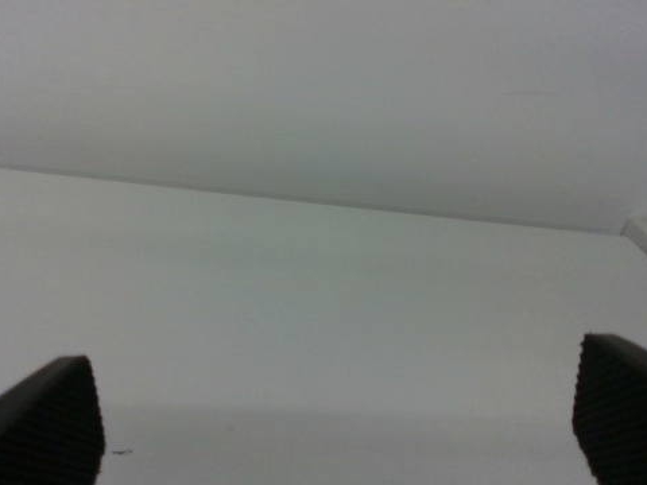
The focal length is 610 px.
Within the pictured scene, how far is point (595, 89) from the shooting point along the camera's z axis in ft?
2.125

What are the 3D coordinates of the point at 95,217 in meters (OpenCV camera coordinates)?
(-0.192, -0.021, 0.508)

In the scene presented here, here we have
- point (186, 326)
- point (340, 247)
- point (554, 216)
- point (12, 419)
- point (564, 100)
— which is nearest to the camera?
point (12, 419)

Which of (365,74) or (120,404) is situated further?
(365,74)

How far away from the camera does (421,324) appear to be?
462 millimetres

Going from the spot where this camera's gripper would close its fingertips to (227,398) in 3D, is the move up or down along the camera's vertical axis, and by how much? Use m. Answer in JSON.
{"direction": "down", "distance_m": 0.059}

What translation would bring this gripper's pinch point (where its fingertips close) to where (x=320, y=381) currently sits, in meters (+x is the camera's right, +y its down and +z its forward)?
(-0.007, 0.056, 0.266)

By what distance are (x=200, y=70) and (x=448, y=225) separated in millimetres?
290

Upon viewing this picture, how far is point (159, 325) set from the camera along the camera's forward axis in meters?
0.401

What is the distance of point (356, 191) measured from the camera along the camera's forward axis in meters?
0.677

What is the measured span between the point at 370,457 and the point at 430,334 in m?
0.136

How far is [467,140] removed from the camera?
2.174ft

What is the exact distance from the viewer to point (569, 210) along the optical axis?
28.46 inches

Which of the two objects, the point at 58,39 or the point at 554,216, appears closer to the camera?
the point at 58,39

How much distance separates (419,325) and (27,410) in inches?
15.26

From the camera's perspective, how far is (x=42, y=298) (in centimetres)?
40.3

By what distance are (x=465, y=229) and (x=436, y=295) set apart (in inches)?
5.69

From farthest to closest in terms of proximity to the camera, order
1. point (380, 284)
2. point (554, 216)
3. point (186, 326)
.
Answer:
point (554, 216) > point (380, 284) > point (186, 326)

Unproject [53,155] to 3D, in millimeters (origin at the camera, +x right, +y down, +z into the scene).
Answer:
(-272, -88, 610)

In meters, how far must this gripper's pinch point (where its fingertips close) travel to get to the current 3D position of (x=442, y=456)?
0.257

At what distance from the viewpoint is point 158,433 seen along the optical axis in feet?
1.059

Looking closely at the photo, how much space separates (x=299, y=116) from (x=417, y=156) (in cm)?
13.7

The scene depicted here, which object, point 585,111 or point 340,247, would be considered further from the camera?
point 585,111

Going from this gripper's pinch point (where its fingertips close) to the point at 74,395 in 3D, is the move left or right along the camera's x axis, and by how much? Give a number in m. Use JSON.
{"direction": "left", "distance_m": 0.049}

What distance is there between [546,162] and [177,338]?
18.80 inches

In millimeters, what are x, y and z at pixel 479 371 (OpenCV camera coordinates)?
(108, 90, 427)

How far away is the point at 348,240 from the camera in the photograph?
0.559 meters
